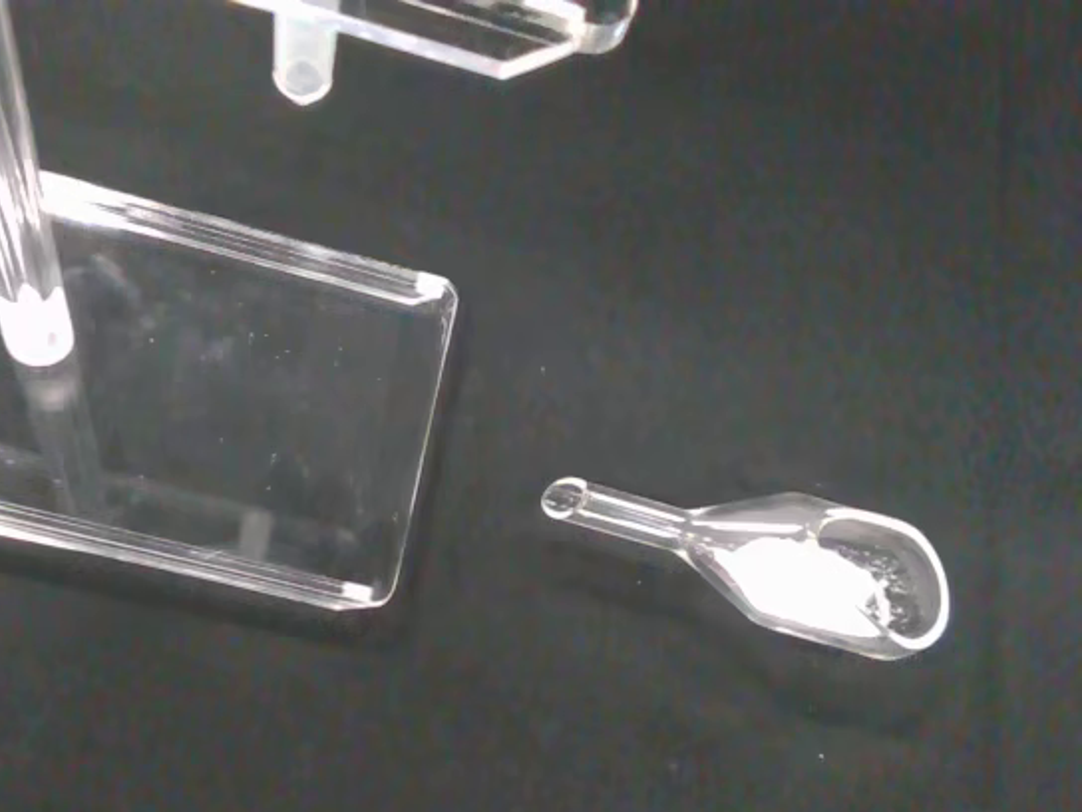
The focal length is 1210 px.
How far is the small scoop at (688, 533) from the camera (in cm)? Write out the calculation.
Real size ≈ 10.5 cm
Edges: (546, 493), (948, 606)
Apparent size = √((948 − 546)² + (606 − 493)²) = 418 px
Depth = focal length × real size ÷ apparent size = 1210 × 10.5 ÷ 418 = 30.4 cm
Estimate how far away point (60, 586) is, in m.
0.286
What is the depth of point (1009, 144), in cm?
39.9
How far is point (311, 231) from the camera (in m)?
0.336
